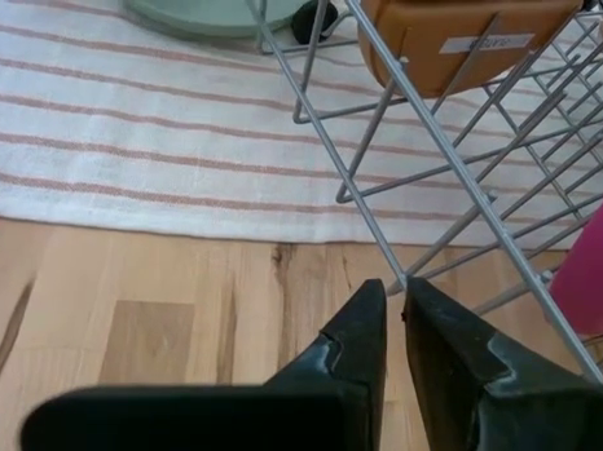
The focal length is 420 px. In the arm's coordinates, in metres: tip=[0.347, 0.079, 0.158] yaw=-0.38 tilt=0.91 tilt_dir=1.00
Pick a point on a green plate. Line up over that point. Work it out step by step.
Green plate: at (205, 23)
Where the gripper would land: (303, 398)
Gap right in the picture ≈ -0.108 m
Gap up in the picture ≈ 0.290 m
Picture right, in the arm's axes = (cos(yaw), sin(yaw)) = (cos(-0.38), sin(-0.38)) = (0.929, -0.371)
Picture up, in the arm's axes = (-sin(yaw), cos(yaw)) = (0.371, 0.929)
Move = gap right × picture right + gap up × picture up = -0.108 × (0.929, -0.371) + 0.290 × (0.371, 0.929) = (0.007, 0.309) m
Target = tip + move = (0.347, 0.079) + (0.007, 0.309) = (0.354, 0.388) m
Distance to move = √(0.007² + 0.309²) = 0.309 m
Lined up already (within 0.02 m)? 0.309 ≥ 0.02, so no
